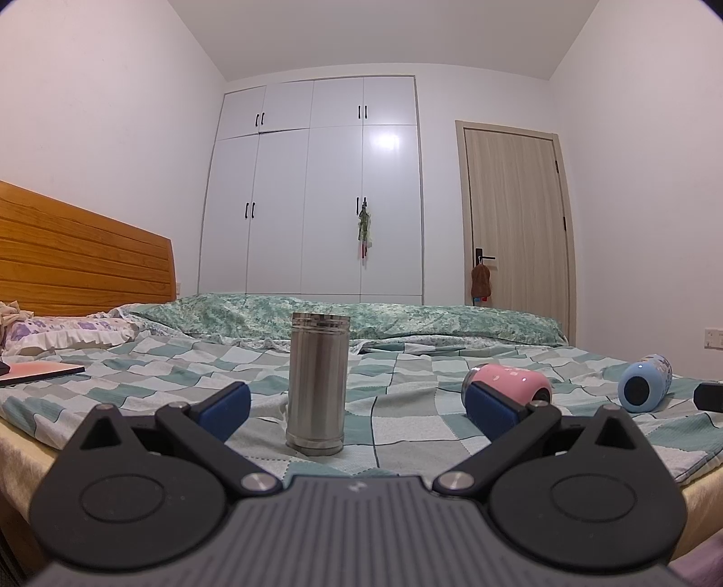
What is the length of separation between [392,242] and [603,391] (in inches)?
79.42

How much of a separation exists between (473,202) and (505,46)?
4.956 feet

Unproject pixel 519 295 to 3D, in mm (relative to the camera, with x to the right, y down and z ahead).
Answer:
(1185, -42, 2326)

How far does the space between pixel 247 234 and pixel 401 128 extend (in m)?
1.49

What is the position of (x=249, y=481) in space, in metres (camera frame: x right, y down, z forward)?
(-0.023, 0.038, 0.061)

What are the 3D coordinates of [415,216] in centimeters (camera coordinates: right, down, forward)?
(40.7, -62.0, 240.3)

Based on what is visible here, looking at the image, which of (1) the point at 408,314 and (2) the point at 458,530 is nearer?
(2) the point at 458,530

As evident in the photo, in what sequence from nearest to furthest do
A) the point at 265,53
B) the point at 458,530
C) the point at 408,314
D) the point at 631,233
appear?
the point at 458,530
the point at 408,314
the point at 631,233
the point at 265,53

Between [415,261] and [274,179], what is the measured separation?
127.9cm

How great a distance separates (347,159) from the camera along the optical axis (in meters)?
2.46

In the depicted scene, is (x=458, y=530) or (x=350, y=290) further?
(x=350, y=290)

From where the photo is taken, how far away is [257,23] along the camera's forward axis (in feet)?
6.23

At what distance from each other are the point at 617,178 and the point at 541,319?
139.0 centimetres

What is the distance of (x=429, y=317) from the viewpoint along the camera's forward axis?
47.04 inches

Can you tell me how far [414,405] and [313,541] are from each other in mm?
499

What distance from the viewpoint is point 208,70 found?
2220mm

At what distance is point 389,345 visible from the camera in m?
1.10

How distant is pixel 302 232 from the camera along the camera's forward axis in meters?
2.46

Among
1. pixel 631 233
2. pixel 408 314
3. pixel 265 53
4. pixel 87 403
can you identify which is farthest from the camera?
pixel 265 53

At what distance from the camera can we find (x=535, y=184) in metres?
2.34

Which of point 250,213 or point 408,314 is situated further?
point 250,213

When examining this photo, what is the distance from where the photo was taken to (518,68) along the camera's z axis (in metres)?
2.31

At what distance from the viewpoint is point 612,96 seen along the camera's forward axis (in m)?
1.49
